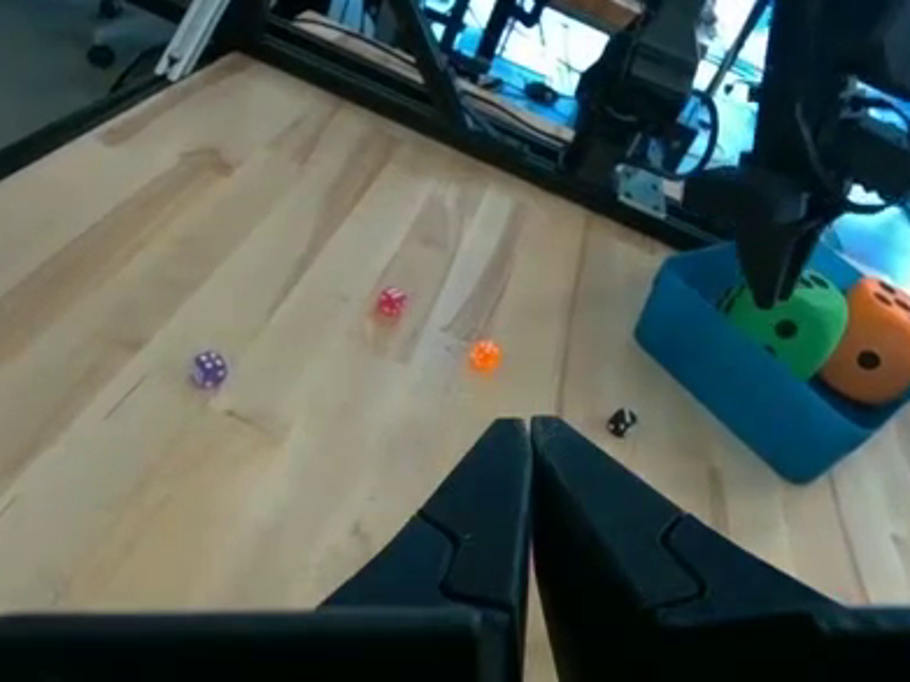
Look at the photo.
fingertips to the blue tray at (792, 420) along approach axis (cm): 35
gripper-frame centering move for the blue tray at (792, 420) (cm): 20 right, 18 down
